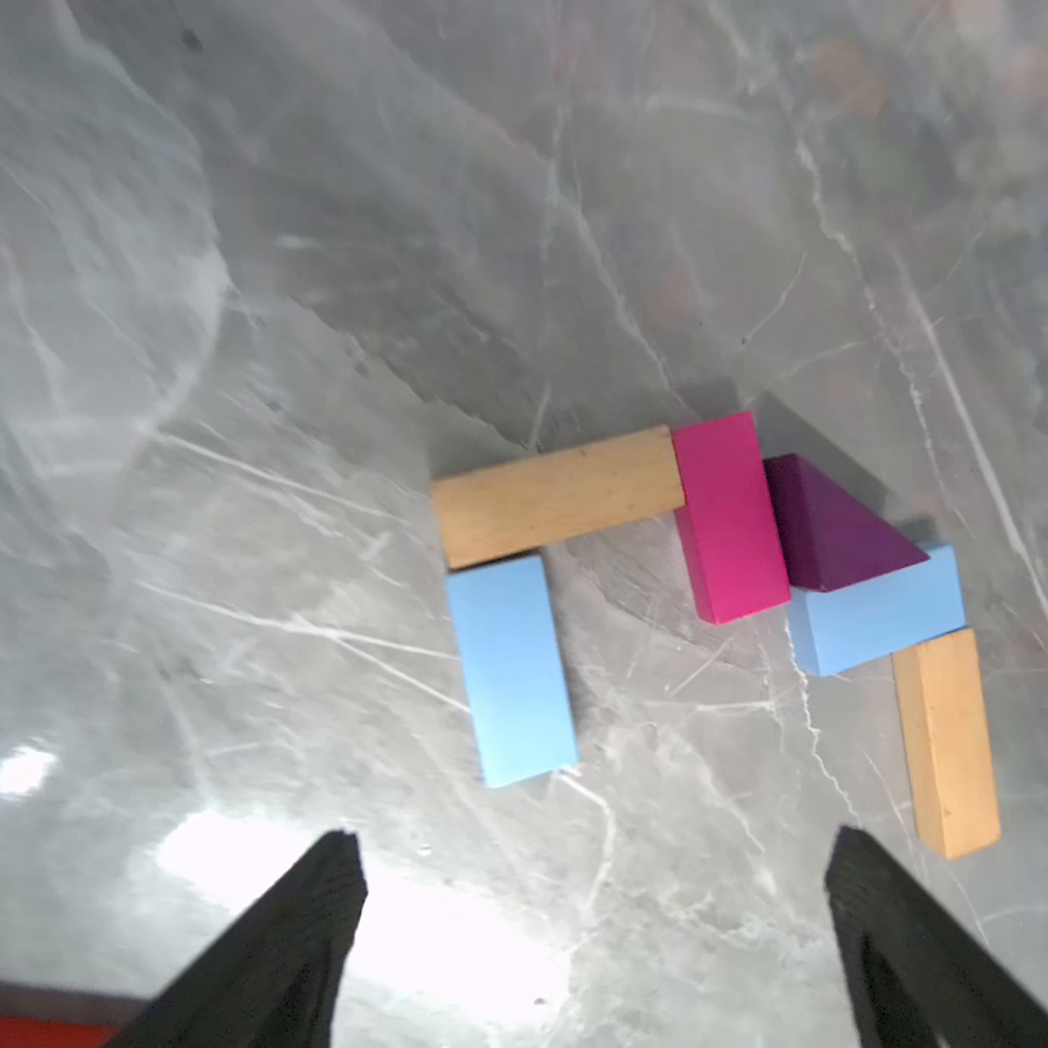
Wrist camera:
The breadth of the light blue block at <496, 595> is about 2.8 centimeters.
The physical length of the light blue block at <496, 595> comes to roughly 6.0 centimeters.
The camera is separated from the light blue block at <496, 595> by 17.3 centimeters.
